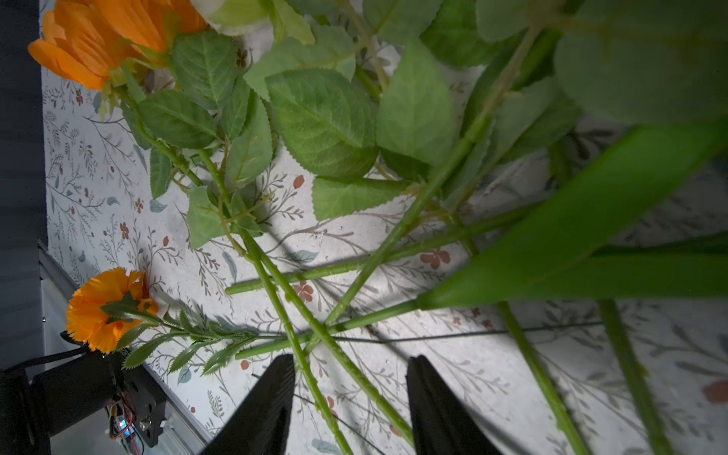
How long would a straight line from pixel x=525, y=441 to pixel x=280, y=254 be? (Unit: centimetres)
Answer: Best guess: 16.0 centimetres.
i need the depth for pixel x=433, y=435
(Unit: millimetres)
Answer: Estimated at 61 millimetres.
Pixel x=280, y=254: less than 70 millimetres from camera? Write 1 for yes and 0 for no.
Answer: 0
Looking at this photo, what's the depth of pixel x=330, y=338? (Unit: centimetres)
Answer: Maybe 14.3 centimetres.
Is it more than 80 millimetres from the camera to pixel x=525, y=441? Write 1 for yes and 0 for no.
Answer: 1
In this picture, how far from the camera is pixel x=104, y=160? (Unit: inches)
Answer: 11.2 inches from the camera.
